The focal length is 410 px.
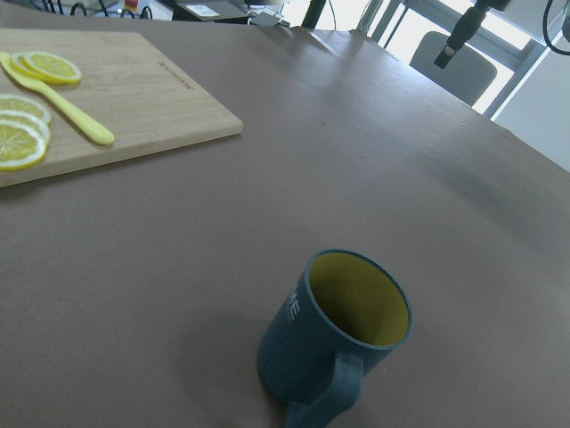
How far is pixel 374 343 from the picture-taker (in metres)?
0.31

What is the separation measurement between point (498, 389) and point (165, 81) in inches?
21.01

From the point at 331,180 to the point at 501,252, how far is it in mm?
292

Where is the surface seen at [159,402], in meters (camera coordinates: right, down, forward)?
(-0.082, 0.121, 0.269)

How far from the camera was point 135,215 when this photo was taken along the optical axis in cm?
38.2

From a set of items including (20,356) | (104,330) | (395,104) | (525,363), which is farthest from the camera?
(395,104)

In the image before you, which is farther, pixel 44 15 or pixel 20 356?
pixel 44 15

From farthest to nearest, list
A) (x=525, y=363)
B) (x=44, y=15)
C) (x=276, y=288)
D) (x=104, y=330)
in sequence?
1. (x=44, y=15)
2. (x=525, y=363)
3. (x=276, y=288)
4. (x=104, y=330)

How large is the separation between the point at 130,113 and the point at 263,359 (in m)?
0.32

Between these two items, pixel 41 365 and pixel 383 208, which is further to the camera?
pixel 383 208

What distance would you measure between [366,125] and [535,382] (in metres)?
0.52

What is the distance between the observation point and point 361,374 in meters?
0.24

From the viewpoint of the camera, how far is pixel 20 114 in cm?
37.7

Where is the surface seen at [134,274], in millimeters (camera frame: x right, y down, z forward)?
(-122, 47, 334)

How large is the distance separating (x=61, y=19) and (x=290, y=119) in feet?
1.19

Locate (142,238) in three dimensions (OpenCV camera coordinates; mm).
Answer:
(-125, 19, 365)

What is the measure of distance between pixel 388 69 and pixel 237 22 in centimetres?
44.9

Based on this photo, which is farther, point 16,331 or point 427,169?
point 427,169

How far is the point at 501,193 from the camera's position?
0.83 metres

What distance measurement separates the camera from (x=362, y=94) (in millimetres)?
928

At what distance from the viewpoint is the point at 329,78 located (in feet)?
3.02

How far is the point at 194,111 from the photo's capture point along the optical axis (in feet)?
1.74

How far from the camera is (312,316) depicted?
0.25m
